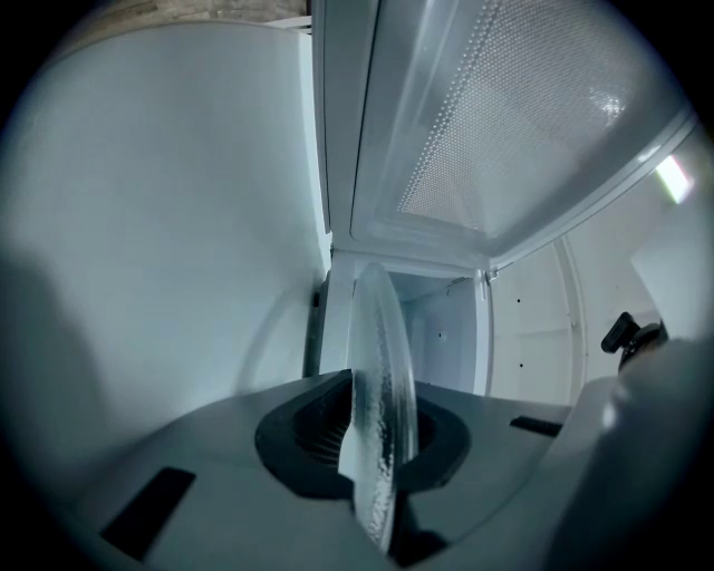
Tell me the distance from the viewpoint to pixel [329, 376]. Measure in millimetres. 94
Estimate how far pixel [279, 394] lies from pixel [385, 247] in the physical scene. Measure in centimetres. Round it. 16
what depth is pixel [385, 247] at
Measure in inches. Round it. 7
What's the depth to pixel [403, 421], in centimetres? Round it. 6
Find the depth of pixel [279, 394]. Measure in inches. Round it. 3
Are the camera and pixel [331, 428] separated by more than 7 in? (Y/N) N
